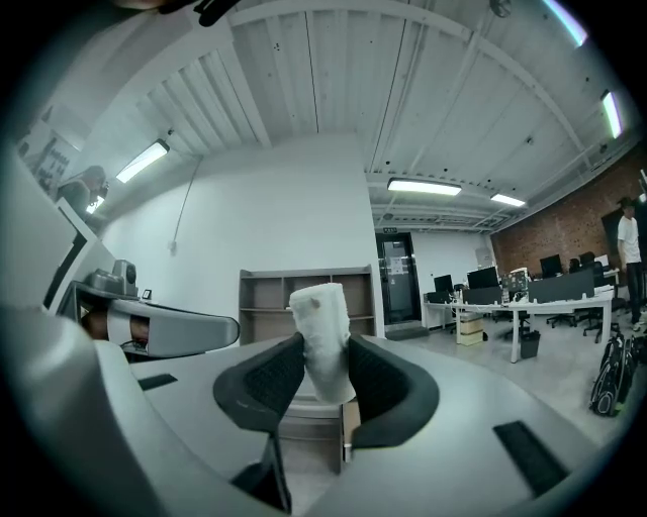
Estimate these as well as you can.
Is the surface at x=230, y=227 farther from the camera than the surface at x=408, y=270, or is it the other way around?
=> Between the surface at x=230, y=227 and the surface at x=408, y=270, the object deeper in the scene is the surface at x=408, y=270.
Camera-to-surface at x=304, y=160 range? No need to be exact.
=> The distance between the lens and the surface at x=304, y=160 is 132cm.
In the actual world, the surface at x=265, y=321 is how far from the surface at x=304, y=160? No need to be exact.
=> Taking depth into account, the surface at x=265, y=321 and the surface at x=304, y=160 are 146cm apart.
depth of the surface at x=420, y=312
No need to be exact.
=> From the lens, the surface at x=420, y=312 is about 348cm away.
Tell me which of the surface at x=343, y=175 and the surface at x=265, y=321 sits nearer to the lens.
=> In the comparison between the surface at x=343, y=175 and the surface at x=265, y=321, the closer to the camera is the surface at x=265, y=321.
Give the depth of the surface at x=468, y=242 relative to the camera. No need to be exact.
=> The distance from the camera to the surface at x=468, y=242 is 370cm.
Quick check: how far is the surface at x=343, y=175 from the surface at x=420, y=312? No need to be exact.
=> distance from the surface at x=343, y=175 to the surface at x=420, y=312 is roughly 382cm
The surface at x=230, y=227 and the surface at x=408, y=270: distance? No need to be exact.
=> The straight-line distance between the surface at x=230, y=227 and the surface at x=408, y=270 is 404cm.
